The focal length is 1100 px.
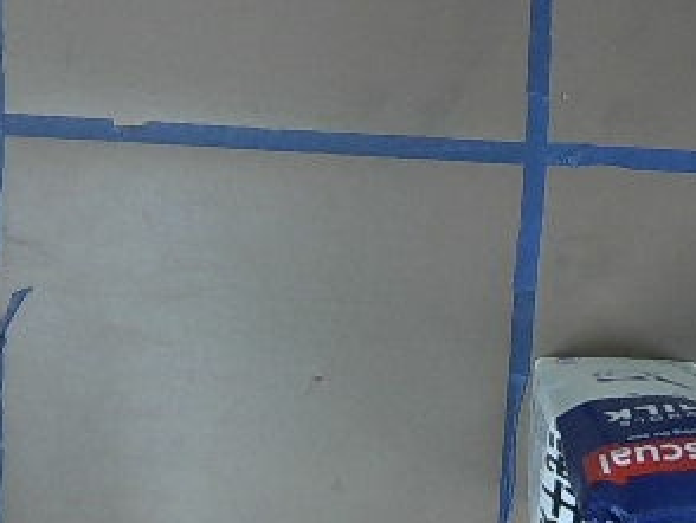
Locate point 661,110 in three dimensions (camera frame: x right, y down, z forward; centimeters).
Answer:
(13.8, -6.7, 47.5)

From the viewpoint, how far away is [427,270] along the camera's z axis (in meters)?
0.500

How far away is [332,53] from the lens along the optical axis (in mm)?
492

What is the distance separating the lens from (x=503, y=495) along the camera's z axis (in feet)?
1.674

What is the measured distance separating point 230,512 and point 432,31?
0.242 meters

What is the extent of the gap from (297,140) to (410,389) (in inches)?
4.91

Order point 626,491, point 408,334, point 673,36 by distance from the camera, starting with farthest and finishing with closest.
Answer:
point 408,334 → point 673,36 → point 626,491

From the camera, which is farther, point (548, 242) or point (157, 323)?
point (157, 323)

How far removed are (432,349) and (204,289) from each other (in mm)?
107

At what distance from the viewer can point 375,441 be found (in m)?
0.515

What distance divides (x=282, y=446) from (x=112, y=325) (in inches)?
3.78

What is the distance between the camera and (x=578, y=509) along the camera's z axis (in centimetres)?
32.9

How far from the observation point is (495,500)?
51.1 cm

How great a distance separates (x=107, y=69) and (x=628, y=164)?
0.236 m

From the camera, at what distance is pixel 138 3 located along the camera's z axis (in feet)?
1.645

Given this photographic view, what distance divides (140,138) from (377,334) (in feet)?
0.453

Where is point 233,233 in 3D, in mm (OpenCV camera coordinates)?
(-51, -13, 510)

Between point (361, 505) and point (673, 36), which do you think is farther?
point (361, 505)

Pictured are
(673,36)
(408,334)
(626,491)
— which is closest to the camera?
(626,491)

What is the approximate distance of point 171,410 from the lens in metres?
0.527

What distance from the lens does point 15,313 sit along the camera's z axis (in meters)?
0.531

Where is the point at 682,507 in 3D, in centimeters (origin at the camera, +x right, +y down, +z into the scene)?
(9.9, 7.3, 31.7)

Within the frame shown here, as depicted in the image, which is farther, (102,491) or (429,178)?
(102,491)
